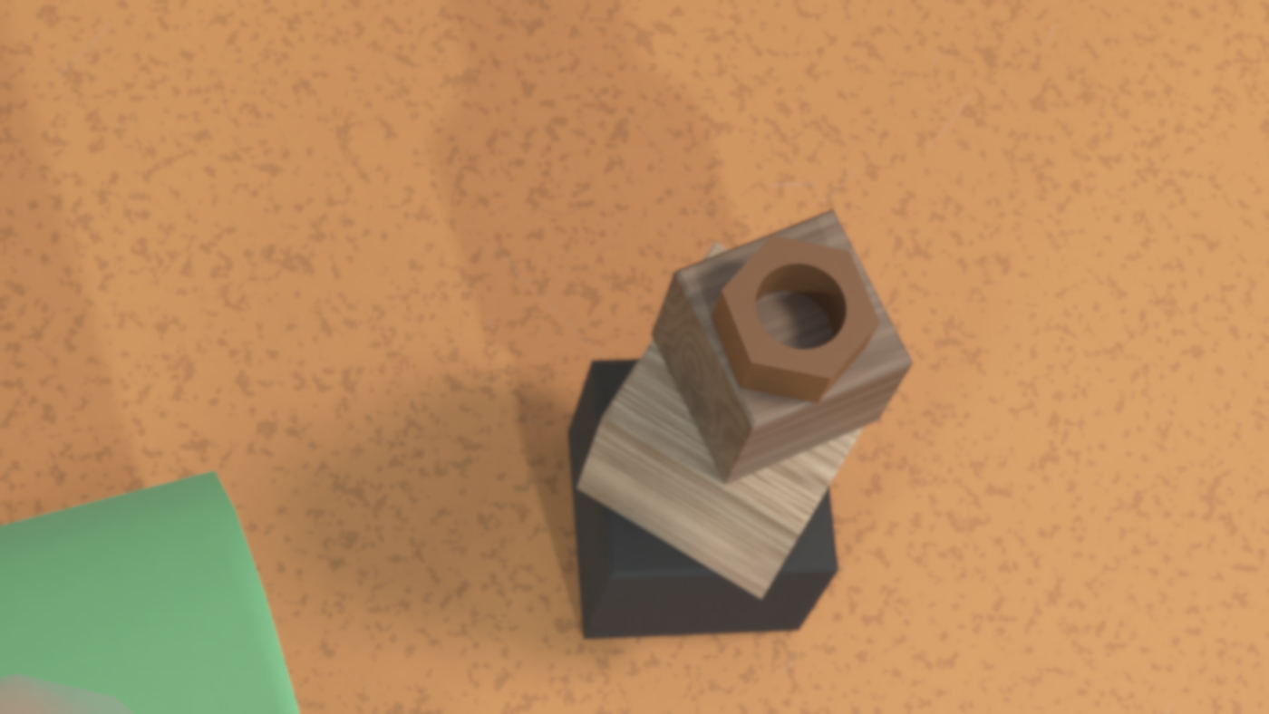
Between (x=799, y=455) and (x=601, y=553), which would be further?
(x=601, y=553)

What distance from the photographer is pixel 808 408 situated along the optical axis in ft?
1.879

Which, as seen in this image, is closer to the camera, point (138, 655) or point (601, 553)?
point (138, 655)

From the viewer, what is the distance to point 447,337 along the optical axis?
0.702 m

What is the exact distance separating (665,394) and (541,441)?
97 mm

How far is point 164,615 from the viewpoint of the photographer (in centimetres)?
49.6

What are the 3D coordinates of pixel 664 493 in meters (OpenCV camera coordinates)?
(0.006, 0.027, 0.617)

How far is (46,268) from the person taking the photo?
27.39 inches

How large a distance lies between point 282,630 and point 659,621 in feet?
0.270

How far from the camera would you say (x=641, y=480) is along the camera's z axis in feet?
2.029

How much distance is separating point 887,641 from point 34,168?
222 mm

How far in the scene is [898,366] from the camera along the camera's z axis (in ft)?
1.889

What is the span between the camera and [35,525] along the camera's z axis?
0.519 m

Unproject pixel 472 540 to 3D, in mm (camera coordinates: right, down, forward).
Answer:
(-36, 41, 686)

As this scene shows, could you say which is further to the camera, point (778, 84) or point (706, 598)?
point (778, 84)

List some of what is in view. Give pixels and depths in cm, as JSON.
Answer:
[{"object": "nut", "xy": [810, 280], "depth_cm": 57.1}]

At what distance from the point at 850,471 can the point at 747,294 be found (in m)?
0.150

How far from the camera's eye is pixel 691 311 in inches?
22.70
